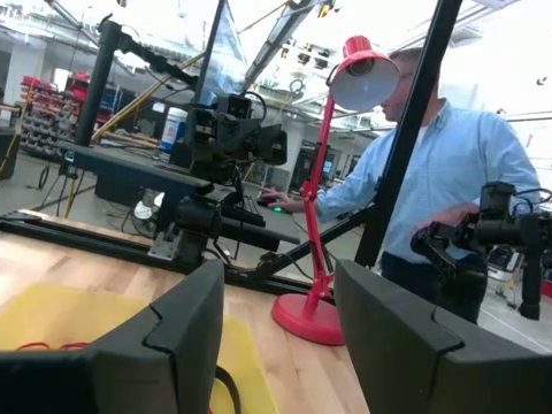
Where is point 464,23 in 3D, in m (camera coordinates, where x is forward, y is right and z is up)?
(3.464, 1.675, 1.645)

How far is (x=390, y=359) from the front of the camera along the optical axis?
7.5 cm

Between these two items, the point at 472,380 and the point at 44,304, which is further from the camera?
the point at 44,304

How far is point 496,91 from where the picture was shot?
3.670m

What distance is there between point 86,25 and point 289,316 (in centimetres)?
445.8

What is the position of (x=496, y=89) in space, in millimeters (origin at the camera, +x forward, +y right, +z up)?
(3668, 2067, 1113)

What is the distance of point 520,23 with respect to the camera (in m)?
3.389

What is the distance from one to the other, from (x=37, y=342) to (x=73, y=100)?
3.973 meters

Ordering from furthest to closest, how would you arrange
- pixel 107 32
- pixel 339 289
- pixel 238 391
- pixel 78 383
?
pixel 107 32 > pixel 238 391 > pixel 339 289 > pixel 78 383

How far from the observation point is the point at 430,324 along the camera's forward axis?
0.069m

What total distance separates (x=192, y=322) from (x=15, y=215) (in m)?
0.612

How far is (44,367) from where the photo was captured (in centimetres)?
3.3

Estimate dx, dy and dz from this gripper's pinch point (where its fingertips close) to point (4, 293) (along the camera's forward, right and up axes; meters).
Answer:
(0.253, -0.285, -0.070)

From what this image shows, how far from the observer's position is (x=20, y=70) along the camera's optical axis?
3777 mm

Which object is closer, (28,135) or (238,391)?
(238,391)

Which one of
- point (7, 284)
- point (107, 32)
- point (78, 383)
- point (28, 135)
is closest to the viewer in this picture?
point (78, 383)

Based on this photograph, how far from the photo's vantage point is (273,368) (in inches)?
15.49

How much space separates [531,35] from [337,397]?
4104 millimetres

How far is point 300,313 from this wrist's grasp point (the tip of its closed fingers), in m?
0.433

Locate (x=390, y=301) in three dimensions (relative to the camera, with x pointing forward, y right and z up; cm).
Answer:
(7.9, 2.3, -2.0)

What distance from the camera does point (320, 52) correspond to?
13.027 feet

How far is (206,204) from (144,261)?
5.68 inches

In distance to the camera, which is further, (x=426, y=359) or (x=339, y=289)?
(x=339, y=289)

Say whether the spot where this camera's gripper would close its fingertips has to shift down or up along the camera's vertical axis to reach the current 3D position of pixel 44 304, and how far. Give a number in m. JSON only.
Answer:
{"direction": "down", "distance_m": 0.081}

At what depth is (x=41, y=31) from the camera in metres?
3.762

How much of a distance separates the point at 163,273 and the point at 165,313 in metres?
0.479

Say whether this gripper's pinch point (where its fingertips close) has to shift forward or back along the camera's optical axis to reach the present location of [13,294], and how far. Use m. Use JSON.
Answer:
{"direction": "forward", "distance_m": 0.256}
